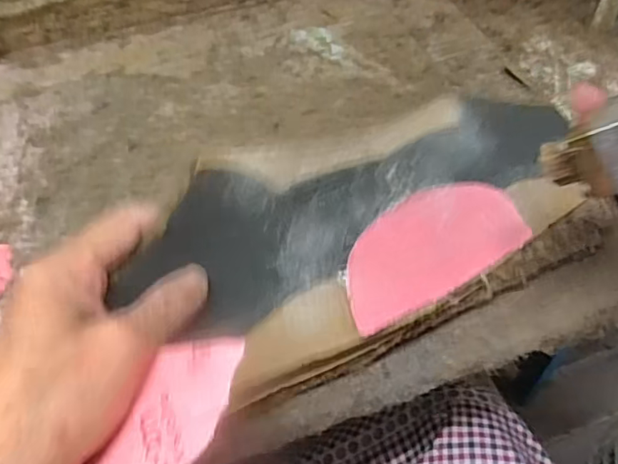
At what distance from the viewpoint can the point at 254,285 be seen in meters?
0.286

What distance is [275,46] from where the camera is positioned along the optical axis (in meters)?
0.552

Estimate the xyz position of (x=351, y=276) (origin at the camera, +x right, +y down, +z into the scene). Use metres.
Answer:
(0.024, 0.025, 0.310)

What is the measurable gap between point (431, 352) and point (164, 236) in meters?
0.188

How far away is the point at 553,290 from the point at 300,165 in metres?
0.198

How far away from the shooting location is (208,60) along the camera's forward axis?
1.780 ft

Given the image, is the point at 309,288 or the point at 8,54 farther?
the point at 8,54

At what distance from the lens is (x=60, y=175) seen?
0.444 metres

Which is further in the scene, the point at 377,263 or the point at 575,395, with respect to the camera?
the point at 575,395

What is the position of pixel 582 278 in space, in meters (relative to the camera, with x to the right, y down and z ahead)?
(0.187, 0.032, 0.382)

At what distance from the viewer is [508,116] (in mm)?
379

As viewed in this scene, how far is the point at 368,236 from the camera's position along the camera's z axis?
32.0 centimetres

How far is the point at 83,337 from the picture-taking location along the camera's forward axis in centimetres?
21.6

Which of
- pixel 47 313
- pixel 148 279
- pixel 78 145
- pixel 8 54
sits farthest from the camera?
pixel 8 54

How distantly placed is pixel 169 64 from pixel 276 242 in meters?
0.324

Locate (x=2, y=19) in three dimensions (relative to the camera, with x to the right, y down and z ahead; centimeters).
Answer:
(-28.8, -20.0, 52.7)

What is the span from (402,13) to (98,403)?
50.4 cm

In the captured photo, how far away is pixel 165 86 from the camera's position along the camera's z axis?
1.696ft

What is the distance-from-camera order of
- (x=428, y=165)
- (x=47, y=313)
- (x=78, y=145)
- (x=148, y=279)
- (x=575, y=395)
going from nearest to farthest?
(x=47, y=313) < (x=148, y=279) < (x=428, y=165) < (x=78, y=145) < (x=575, y=395)

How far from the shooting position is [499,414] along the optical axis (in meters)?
0.506

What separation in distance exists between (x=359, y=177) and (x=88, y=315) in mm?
166

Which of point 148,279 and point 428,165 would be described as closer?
point 148,279

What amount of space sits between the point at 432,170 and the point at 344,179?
0.065 meters
